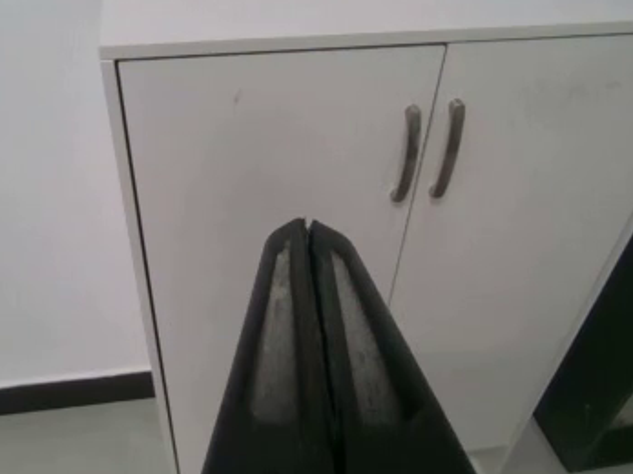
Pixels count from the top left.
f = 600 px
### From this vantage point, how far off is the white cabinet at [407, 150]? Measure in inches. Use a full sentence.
Relative to the camera, the white cabinet at [407, 150] sits at a depth of 20.3 in.

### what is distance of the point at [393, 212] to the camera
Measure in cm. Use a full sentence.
From the lens, the point at [393, 212] is about 56.8 cm away.

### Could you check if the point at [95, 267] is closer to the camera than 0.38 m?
No.

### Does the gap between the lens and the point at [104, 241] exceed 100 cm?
No.

